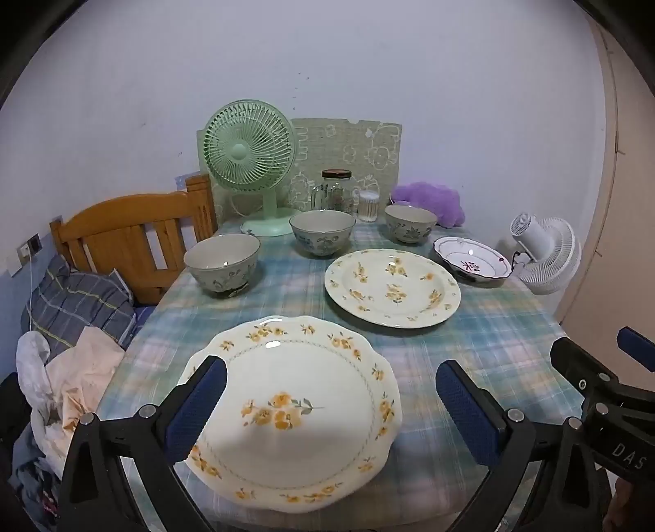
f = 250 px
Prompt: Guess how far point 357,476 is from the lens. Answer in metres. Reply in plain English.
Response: The distance from the camera to point 357,476 is 0.147 metres.

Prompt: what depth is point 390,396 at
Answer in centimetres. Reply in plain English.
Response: From the lens, point 390,396 is about 20.7 centimetres away.

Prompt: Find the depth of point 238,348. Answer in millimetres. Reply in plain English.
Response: Measured from the camera, point 238,348 is 265 millimetres away.

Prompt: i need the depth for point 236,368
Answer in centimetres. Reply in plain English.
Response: Along the camera's viewing axis, point 236,368 is 25.1 centimetres out.

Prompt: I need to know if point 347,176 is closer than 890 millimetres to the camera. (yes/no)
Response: Yes.

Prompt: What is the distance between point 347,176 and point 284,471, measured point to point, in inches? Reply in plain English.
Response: The vector from point 347,176 to point 284,471 has a length of 22.3 inches.

